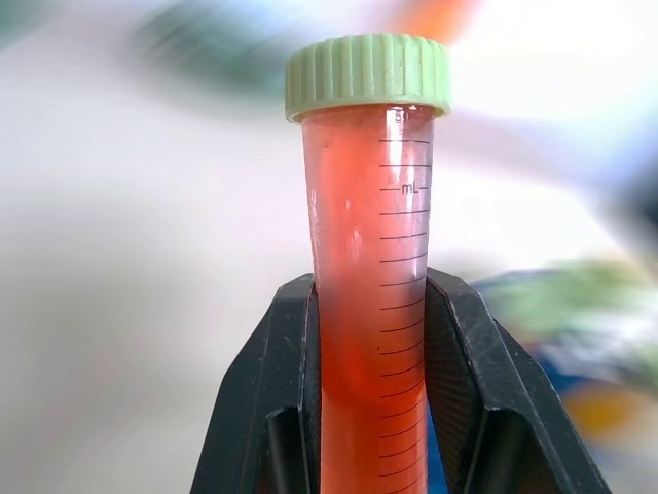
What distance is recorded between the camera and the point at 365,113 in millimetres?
73

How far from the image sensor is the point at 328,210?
0.081 meters

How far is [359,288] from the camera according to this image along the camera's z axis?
80mm

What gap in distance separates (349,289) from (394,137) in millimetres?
30

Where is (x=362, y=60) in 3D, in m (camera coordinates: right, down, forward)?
(0.006, -0.032, 0.069)

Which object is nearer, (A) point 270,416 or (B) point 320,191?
(A) point 270,416

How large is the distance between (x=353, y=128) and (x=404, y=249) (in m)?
0.025

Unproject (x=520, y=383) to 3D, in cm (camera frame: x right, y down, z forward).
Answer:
(2.9, 2.1, 6.1)

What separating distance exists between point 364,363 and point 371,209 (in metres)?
0.032

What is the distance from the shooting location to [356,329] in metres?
0.082

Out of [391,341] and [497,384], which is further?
[391,341]

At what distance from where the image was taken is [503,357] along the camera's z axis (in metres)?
0.064

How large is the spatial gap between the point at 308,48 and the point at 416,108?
0.022 metres

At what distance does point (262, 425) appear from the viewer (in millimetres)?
58

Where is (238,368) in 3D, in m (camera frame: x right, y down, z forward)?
(-0.015, 0.020, 0.065)

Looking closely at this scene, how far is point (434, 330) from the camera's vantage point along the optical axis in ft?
0.268

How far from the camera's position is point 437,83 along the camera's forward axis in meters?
0.075

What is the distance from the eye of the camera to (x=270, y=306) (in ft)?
0.258

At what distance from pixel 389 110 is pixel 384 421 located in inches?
2.49
